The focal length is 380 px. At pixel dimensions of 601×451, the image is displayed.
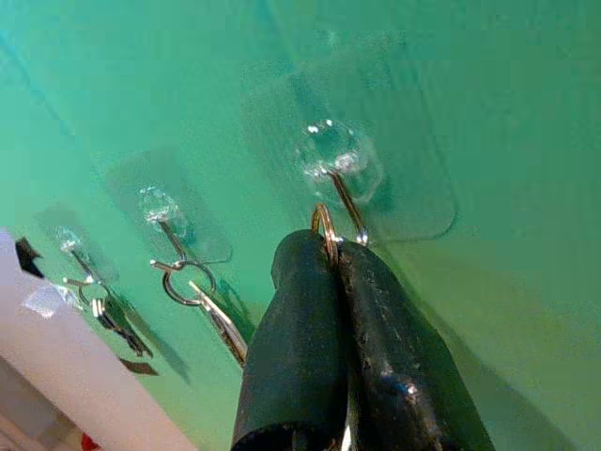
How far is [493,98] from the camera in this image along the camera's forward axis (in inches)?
3.17

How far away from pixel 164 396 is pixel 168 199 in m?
0.262

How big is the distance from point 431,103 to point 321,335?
59 millimetres

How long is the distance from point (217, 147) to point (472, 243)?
3.30 inches

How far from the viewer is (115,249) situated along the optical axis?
0.213 m

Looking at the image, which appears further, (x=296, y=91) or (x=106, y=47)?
(x=106, y=47)

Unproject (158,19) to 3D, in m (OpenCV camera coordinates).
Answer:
(-0.042, -0.059, 0.111)

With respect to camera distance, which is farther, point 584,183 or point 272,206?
point 272,206

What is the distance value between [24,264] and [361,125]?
331 millimetres

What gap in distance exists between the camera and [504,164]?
87 millimetres

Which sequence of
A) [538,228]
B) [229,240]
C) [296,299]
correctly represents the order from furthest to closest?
1. [229,240]
2. [538,228]
3. [296,299]

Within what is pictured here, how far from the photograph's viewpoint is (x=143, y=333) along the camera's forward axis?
27.6 centimetres

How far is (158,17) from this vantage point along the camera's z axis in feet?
0.361

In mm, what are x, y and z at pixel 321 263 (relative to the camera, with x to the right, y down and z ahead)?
(4, 9, 83)

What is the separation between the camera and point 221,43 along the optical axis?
10.5 cm

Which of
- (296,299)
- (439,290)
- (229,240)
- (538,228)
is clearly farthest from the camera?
(229,240)

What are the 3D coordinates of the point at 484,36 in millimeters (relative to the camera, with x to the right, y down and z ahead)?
(36, -37, 75)

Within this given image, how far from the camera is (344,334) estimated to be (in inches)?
2.59

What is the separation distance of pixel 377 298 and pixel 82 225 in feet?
0.669

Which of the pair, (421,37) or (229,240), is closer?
(421,37)

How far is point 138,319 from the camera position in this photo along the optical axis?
0.865 ft

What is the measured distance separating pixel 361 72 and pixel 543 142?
43 millimetres

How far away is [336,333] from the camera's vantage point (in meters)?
0.064
